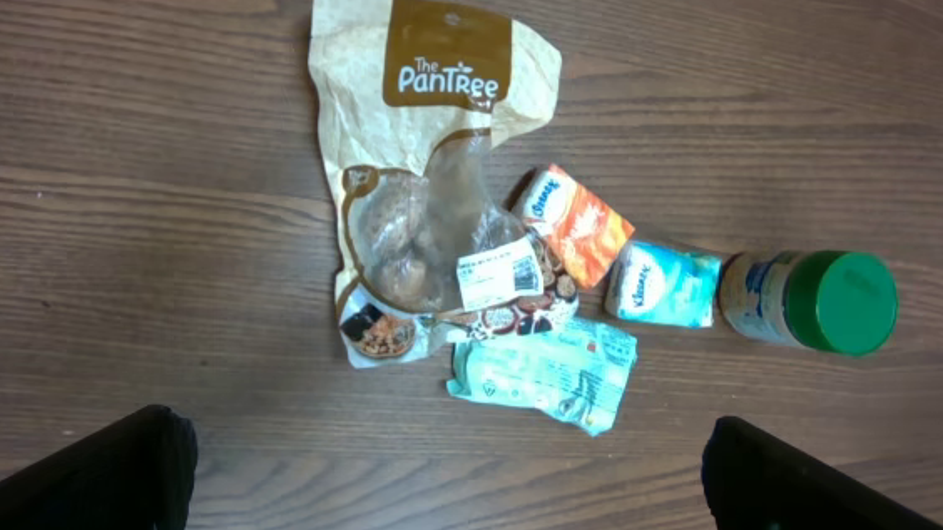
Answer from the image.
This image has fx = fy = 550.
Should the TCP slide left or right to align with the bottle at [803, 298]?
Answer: right
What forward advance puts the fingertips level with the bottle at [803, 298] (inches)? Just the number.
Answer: 8.5
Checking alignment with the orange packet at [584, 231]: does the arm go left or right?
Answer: right
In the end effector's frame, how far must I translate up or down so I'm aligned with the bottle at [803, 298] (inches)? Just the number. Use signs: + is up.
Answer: -4.1
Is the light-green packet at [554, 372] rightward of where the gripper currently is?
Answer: yep
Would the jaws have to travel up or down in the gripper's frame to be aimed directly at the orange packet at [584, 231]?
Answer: down
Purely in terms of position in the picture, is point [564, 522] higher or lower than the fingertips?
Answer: lower
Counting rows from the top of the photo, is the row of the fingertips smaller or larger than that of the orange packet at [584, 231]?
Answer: larger
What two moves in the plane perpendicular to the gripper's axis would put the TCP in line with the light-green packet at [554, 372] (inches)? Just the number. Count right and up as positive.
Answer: 2.8, -6.0
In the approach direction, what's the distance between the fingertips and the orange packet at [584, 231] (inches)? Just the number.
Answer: 9.8
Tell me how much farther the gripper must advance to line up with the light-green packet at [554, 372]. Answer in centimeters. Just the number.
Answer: 20.7
